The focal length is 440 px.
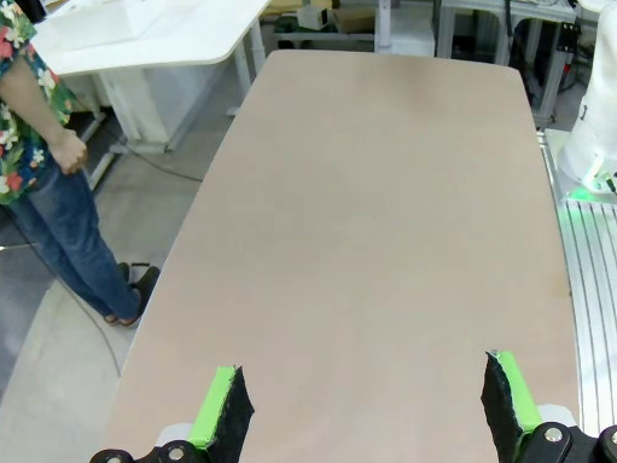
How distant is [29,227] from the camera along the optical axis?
3.709 feet

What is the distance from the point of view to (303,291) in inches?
23.64

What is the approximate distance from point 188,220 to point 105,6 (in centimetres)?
89.9

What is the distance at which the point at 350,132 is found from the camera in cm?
80.6

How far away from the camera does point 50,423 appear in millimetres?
1386

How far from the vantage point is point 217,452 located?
99 millimetres

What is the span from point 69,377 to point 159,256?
65.6 centimetres

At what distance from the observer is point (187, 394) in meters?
0.520

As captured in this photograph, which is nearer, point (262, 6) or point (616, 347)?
point (616, 347)

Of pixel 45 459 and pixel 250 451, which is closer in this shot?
pixel 250 451

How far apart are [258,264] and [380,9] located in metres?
1.518

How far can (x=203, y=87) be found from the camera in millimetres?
2522

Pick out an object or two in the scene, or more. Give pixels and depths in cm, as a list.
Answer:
- basket (109, 12): 113.9 cm

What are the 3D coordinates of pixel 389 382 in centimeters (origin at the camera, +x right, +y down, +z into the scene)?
(9.7, 18.4, 50.6)

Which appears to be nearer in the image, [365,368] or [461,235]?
[365,368]

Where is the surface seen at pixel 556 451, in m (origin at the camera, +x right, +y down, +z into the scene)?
(0.053, 0.047, 0.075)

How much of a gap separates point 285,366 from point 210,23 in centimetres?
109.3

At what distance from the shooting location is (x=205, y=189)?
2.450ft
